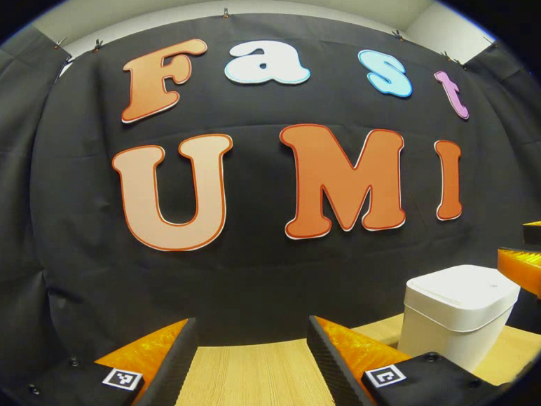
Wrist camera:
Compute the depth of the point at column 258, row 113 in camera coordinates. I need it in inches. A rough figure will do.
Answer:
I'd say 19 in.
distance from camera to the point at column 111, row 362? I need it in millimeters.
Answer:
Close to 54 mm.
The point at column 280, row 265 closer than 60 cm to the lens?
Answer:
Yes.
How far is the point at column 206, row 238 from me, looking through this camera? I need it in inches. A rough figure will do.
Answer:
The point at column 206, row 238 sits about 18 in away.
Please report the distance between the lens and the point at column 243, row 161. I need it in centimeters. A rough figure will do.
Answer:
The depth is 48 cm.
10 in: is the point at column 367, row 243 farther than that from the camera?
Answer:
Yes.
